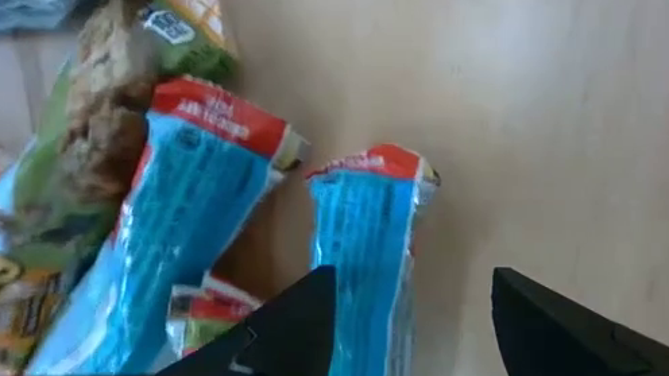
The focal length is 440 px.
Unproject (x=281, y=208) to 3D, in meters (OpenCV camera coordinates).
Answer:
(-0.015, 0.006, 0.132)

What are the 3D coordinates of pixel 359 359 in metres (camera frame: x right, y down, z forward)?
(0.007, 0.046, 0.116)

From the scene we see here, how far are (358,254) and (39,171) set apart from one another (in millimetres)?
79

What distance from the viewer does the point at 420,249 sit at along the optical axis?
5.16 inches

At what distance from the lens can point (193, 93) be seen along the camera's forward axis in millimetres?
109

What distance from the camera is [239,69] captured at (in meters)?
0.125

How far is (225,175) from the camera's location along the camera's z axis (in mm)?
113

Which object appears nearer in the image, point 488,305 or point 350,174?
point 350,174

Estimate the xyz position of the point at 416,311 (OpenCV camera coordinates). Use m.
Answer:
(0.026, 0.039, 0.135)

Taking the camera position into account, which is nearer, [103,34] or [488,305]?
[103,34]

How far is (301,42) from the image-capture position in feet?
0.401

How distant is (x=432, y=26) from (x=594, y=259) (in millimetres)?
85

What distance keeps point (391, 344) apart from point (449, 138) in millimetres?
60

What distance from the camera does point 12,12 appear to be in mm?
117

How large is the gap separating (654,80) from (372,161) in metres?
0.082

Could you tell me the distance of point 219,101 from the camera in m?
0.111

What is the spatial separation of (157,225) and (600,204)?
0.404ft

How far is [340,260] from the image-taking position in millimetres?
111

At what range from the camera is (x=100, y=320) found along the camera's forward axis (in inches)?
4.65

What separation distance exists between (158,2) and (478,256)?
4.33 inches
